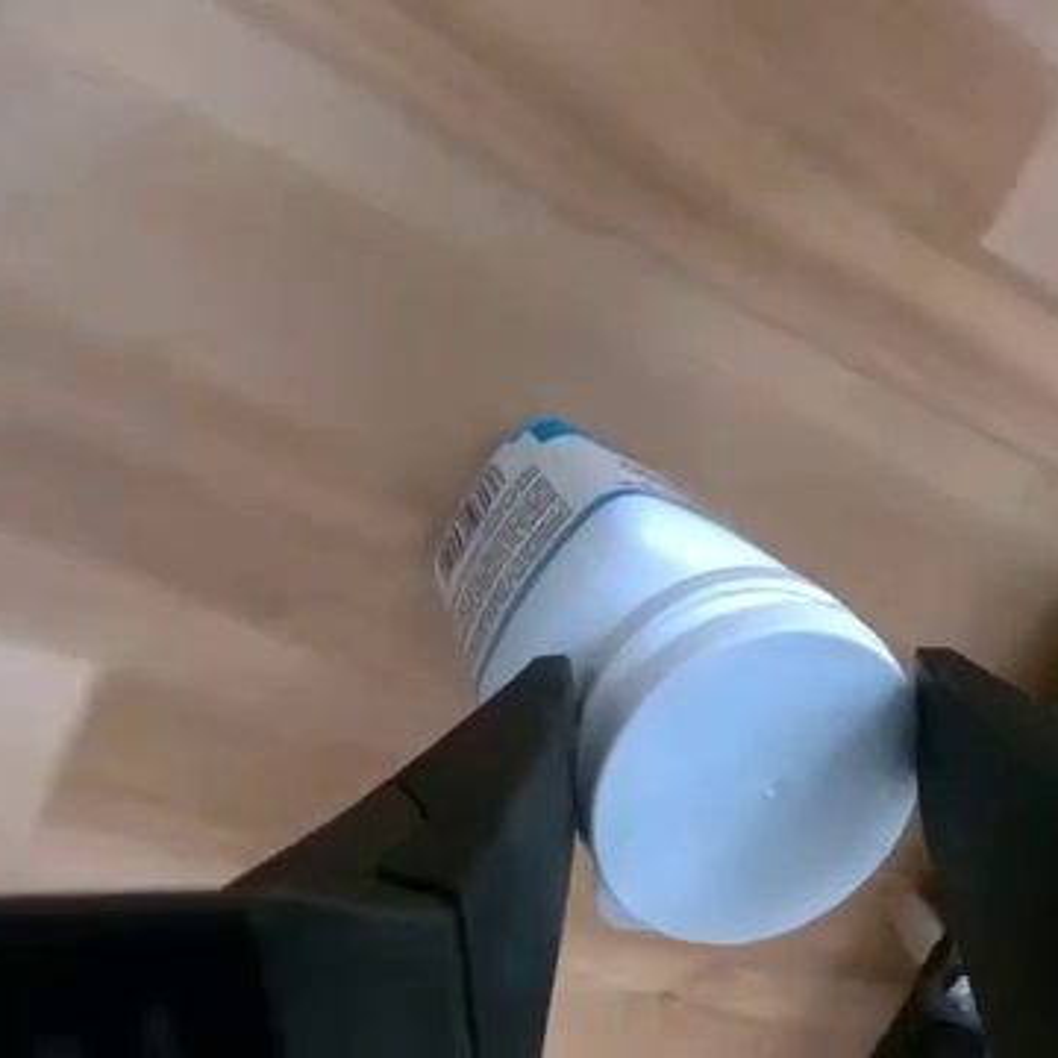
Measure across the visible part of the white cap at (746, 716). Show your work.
Actual size: about 3.9 cm
Edges: (746, 592), (746, 941)
Size in the image = 941 - 592 = 349 px
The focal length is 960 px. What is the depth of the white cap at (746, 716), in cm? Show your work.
Depth = focal length * actual size / size in the image = 960 * 3.9 / 349 = 10.7 cm
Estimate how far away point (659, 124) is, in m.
0.154
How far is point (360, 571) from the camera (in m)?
0.162
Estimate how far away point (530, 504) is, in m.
0.139
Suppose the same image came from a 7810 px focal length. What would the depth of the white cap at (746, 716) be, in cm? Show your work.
Depth = focal length * actual size / size in the image = 7810 * 3.9 / 349 = 87.3 cm
